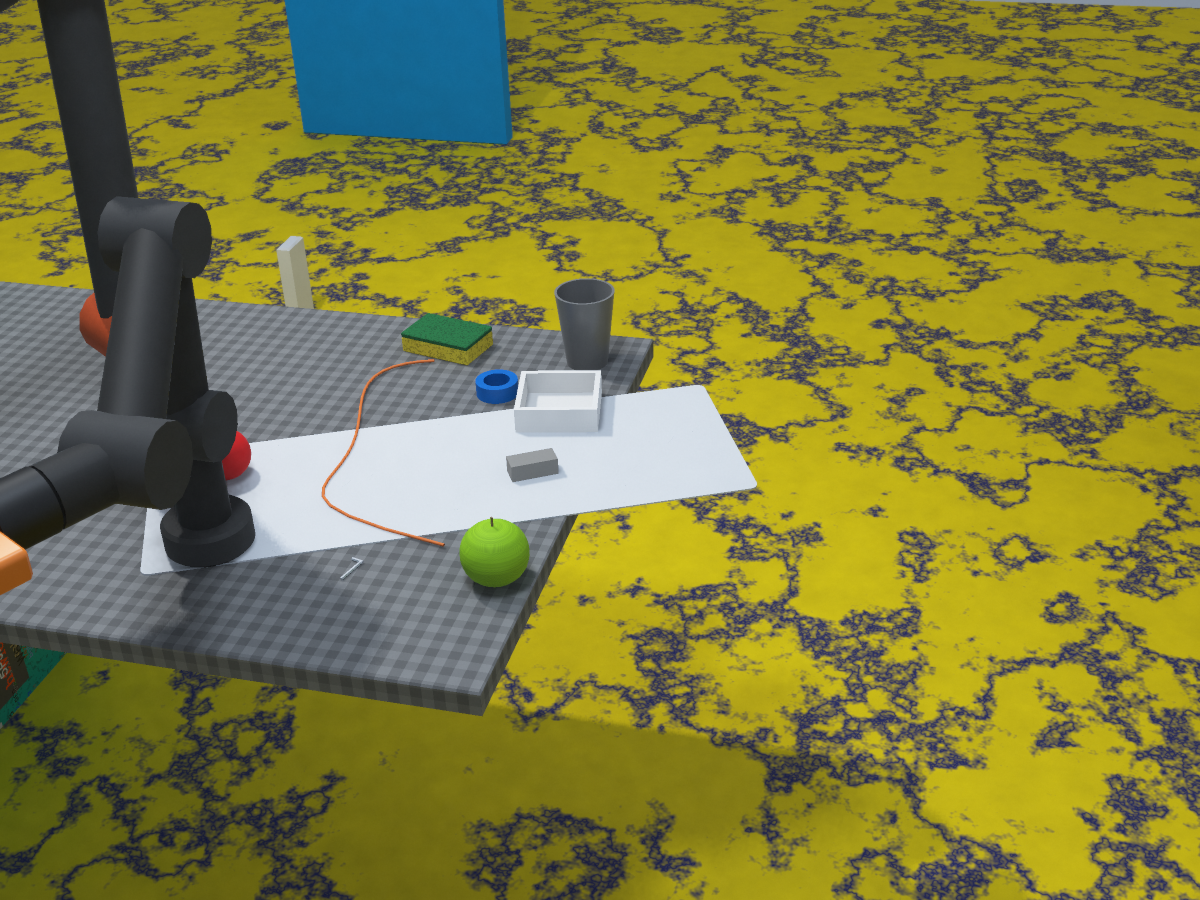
the cup near (585, 321) camera range: 177cm.
the block near (532, 465) camera range: 160cm.
the tray near (558, 401) camera range: 174cm.
the spot at pixel (89, 7) camera range: 141cm.
